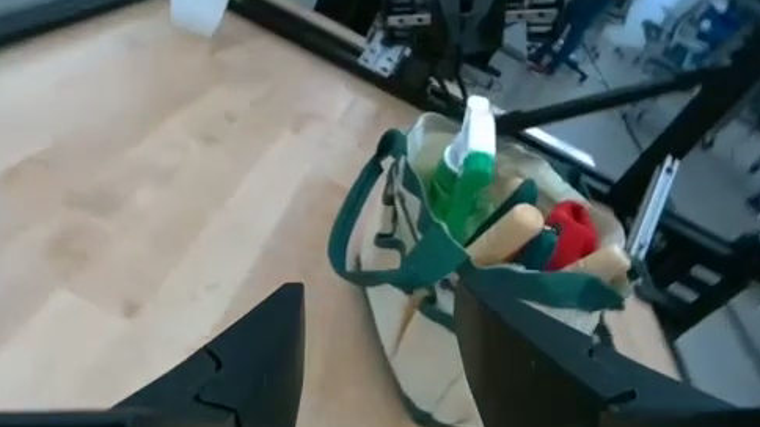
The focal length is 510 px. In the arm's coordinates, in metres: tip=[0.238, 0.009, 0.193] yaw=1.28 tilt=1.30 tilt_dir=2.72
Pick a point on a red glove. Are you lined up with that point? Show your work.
Red glove: pixel (567, 218)
Going straight down, the gripper lands: below the image
Gap right in the image ≈ 0.188 m
Gap up in the image ≈ 0.191 m
Image right, in the arm's axes = (cos(yaw), sin(yaw)) = (cos(1.28), sin(1.28)) = (0.287, 0.958)
Image up, in the arm's axes = (-sin(yaw), cos(yaw)) = (-0.958, 0.287)
Move = gap right × image right + gap up × image up = 0.188 × (0.287, 0.958) + 0.191 × (-0.958, 0.287) = (-0.129, 0.235) m
Goal = tip + move = (0.238, 0.009) + (-0.129, 0.235) = (0.109, 0.244) m
Distance to move = √((-0.129)² + 0.235²) = 0.268 m
Lined up (within 0.02 m)? 0.268 ≥ 0.02, so no
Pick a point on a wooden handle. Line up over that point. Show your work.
Wooden handle: pixel (518, 226)
Going straight down, the gripper lands: below the image
Gap right in the image ≈ 0.104 m
Gap up in the image ≈ 0.114 m
Image right, in the arm's axes = (cos(yaw), sin(yaw)) = (cos(1.28), sin(1.28)) = (0.287, 0.958)
Image up, in the arm's axes = (-sin(yaw), cos(yaw)) = (-0.958, 0.287)
Move = gap right × image right + gap up × image up = 0.104 × (0.287, 0.958) + 0.114 × (-0.958, 0.287) = (-0.079, 0.132) m
Goal = tip + move = (0.238, 0.009) + (-0.079, 0.132) = (0.159, 0.141) m
Distance to move = √((-0.079)² + 0.132²) = 0.154 m
Lined up to begin with (within 0.02 m)? 0.154 ≥ 0.02, so no
